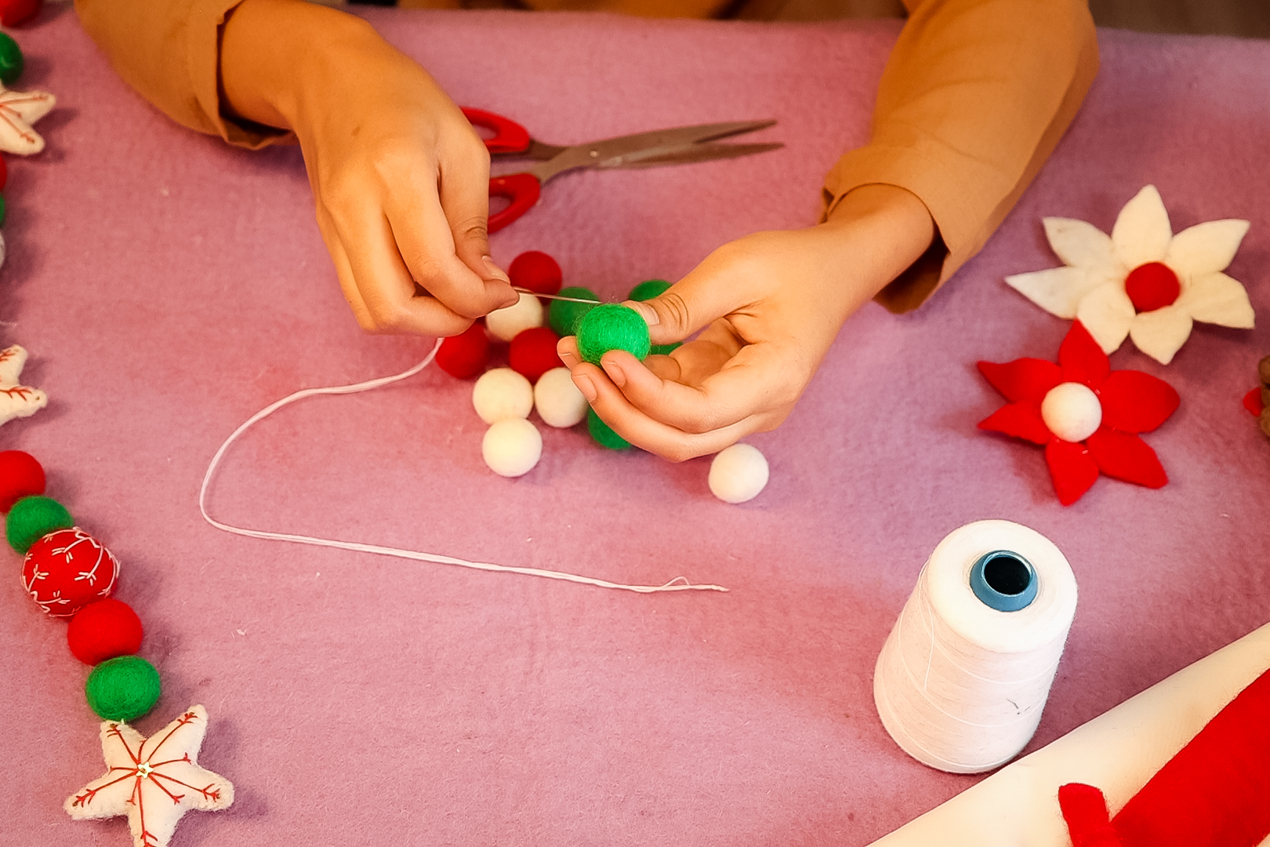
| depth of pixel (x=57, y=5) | 0.968 m |
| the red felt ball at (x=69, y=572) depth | 0.692 m |
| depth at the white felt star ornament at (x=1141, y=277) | 0.832 m |
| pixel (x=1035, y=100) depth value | 0.824 m |
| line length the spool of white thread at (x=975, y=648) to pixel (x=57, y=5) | 0.748 m |
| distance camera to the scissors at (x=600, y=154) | 0.881 m |
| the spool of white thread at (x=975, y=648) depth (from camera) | 0.610 m |
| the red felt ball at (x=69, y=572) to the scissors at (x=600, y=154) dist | 0.395 m |
